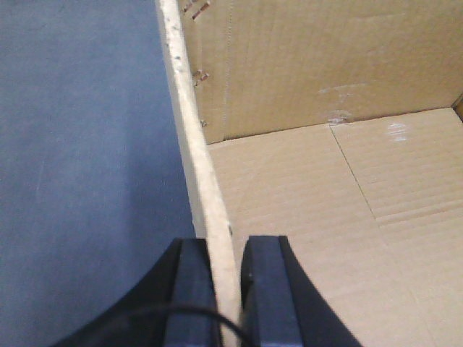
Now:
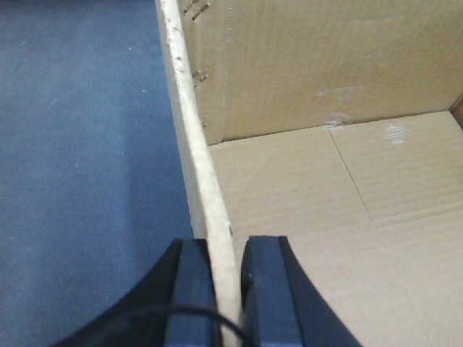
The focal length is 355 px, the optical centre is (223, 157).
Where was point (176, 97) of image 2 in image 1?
[175, 96]
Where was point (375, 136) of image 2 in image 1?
[377, 133]
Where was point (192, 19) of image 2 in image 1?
[192, 18]
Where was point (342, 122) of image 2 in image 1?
[344, 120]
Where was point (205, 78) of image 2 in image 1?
[205, 77]
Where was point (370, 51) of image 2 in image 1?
[372, 48]
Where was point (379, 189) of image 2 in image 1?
[381, 186]
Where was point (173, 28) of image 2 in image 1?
[173, 27]
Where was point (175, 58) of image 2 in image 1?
[174, 58]
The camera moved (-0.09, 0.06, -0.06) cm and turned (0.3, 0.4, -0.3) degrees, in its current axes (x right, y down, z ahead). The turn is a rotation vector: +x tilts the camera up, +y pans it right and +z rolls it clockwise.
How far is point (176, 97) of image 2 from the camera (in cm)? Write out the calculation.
Match in image 1: (175, 96)
Lens distortion: small
Without the rotation = (175, 96) rotated by (-0.3, -0.4, 0.3) degrees = (173, 98)
Shift in x = 173 - 176 = -3 px, too small to triangulate
Depth ≈ 12.8 cm
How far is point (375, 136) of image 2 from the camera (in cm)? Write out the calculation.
Match in image 1: (377, 133)
Lens distortion: small
Without the rotation = (377, 133) rotated by (-0.3, -0.4, 0.3) degrees = (374, 136)
Shift in x = 374 - 375 = -1 px, too small to triangulate
Depth ≈ 36.4 cm
